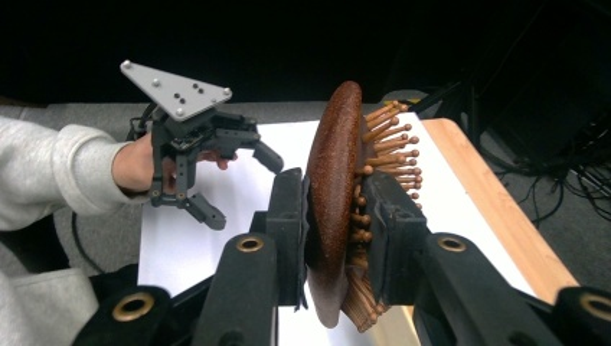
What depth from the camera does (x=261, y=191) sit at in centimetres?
47.0

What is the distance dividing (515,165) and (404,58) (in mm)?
782

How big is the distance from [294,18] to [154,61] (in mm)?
563

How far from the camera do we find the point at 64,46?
1.098 m

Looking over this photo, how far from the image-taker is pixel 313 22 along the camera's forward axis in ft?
3.916

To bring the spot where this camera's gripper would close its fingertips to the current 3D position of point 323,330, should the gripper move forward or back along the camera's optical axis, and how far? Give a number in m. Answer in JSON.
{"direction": "forward", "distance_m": 0.248}

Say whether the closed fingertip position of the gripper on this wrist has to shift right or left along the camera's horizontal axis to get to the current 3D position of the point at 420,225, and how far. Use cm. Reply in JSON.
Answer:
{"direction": "right", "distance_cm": 1.8}

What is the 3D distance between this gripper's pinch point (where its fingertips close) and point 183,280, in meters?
0.330

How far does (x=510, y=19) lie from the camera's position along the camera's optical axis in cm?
115.1

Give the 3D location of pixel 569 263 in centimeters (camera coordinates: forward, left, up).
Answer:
(125.1, -106.6, -36.4)

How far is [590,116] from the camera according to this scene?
4.057 feet

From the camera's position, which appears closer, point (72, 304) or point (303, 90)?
point (72, 304)

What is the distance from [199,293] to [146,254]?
379 millimetres

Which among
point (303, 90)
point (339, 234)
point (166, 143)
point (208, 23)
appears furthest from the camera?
point (303, 90)

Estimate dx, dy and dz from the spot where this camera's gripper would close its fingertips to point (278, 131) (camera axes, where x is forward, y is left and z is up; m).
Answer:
(0.438, 0.055, 0.078)

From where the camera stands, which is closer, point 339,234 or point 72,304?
point 339,234

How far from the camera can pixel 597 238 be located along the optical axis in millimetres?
1344

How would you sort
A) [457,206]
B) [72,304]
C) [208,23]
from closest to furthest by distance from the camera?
[72,304] → [457,206] → [208,23]

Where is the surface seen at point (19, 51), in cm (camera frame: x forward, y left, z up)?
(108.3, 99.1, 42.2)

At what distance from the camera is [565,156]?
147.2 centimetres

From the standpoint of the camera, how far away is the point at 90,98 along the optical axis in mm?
1283

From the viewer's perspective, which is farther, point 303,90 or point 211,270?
point 303,90

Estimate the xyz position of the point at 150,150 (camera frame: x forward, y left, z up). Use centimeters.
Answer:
(33.1, 16.4, 2.3)

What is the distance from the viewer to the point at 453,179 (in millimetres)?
534

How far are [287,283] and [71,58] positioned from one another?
142.8 cm

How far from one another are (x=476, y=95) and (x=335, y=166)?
1.593m

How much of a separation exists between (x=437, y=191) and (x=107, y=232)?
3.620ft
